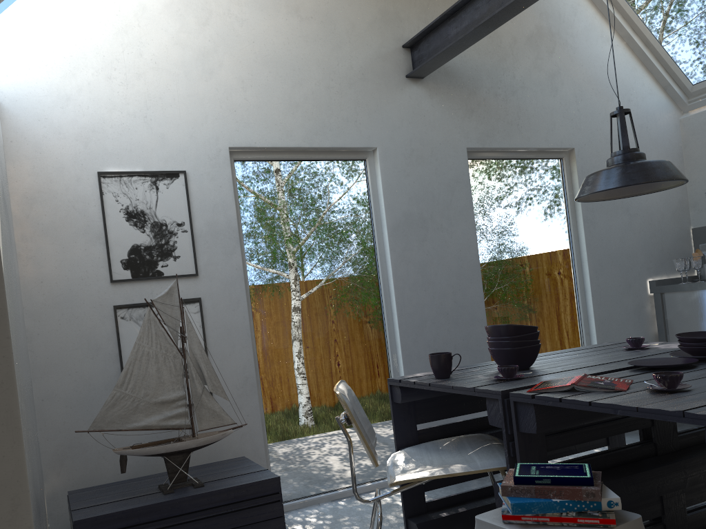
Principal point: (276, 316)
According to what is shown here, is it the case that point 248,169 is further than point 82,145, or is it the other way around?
point 248,169

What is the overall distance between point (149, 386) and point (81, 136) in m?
1.37

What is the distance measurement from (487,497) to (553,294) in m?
1.95

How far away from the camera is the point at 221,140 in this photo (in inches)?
134

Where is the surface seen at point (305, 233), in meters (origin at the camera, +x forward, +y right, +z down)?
(3.68, 0.17, -0.51)

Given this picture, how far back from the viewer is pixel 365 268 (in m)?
3.83

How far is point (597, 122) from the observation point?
451 cm

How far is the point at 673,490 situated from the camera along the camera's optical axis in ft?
7.45

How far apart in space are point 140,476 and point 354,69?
2.72 metres

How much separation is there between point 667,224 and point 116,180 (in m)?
4.21

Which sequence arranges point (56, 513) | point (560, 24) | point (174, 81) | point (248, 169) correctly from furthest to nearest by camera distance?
point (560, 24) → point (248, 169) → point (174, 81) → point (56, 513)

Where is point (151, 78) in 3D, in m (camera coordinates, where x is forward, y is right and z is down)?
(3.28, -0.68, -1.29)

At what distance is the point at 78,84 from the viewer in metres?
3.13

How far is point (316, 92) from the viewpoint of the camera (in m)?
3.65

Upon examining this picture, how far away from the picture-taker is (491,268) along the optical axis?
4.18 meters

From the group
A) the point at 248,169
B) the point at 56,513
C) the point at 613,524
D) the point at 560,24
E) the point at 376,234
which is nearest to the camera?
the point at 613,524

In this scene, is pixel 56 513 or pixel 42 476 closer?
pixel 42 476

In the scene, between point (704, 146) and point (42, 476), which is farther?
point (704, 146)

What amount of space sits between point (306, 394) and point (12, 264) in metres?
2.02

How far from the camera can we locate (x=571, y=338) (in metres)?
4.43

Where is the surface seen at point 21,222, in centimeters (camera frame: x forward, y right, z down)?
(301, -128, -47)

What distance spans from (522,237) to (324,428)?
202 cm

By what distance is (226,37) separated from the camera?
3447 mm
